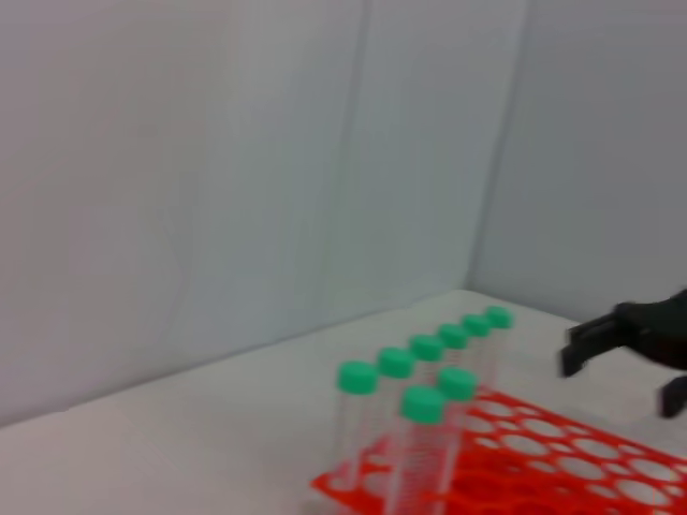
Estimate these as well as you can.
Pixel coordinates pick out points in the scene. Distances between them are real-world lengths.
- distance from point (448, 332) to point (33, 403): 0.299m
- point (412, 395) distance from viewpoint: 0.315m
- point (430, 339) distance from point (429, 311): 0.465m
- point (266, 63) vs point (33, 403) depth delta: 0.083m
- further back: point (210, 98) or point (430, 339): point (210, 98)
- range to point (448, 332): 0.416m
